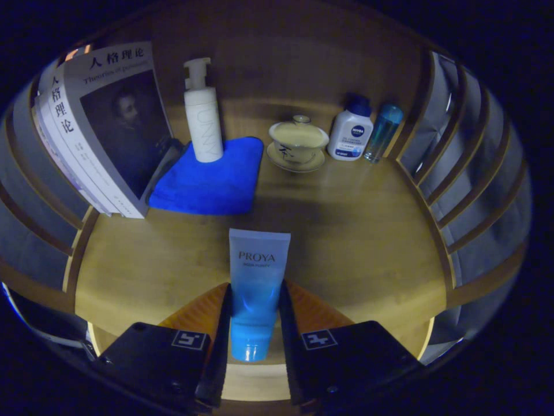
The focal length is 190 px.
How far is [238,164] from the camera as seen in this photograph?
23.8 centimetres

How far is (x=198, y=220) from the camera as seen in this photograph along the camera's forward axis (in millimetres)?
199

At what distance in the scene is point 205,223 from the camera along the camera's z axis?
198mm

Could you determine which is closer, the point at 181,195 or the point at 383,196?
the point at 181,195

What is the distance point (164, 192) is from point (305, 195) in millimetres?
178

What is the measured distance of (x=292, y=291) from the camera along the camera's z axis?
0.395 ft

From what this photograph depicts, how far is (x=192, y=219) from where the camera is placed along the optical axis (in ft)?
0.655

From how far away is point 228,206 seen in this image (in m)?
0.207

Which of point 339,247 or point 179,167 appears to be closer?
point 339,247

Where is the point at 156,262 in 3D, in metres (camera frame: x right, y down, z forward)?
(-0.127, 0.067, 0.160)

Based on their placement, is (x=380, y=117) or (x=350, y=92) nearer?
(x=350, y=92)

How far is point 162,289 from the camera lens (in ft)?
0.467

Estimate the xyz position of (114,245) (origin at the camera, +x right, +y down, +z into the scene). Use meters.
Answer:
(-0.202, 0.054, 0.161)

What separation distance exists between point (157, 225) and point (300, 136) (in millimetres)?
215

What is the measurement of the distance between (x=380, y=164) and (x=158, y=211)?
37.7 centimetres

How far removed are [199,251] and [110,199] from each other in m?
0.137

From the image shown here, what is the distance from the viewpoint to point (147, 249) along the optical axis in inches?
6.58

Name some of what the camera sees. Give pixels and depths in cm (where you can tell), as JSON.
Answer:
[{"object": "lidded cup", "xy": [298, 137], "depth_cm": 21.3}, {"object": "tube", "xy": [257, 289], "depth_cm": 12.1}, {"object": "white pump bottle", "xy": [202, 115], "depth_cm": 19.2}, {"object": "vivid blue cloth", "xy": [210, 181], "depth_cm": 21.4}, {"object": "worktop", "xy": [346, 242], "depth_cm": 19.8}, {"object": "books", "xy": [107, 124]}]
